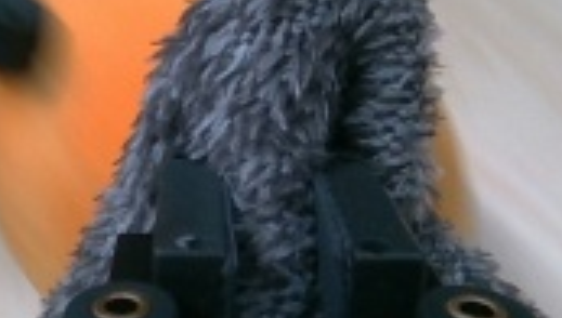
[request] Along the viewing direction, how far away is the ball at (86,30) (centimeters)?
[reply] 13 centimeters
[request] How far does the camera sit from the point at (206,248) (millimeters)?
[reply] 73 millimeters
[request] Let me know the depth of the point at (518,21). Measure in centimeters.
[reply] 30 centimeters
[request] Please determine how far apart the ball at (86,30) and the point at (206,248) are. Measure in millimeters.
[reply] 73 millimeters
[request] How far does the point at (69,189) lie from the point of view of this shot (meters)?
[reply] 0.13 meters
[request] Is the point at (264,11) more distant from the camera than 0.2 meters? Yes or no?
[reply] no
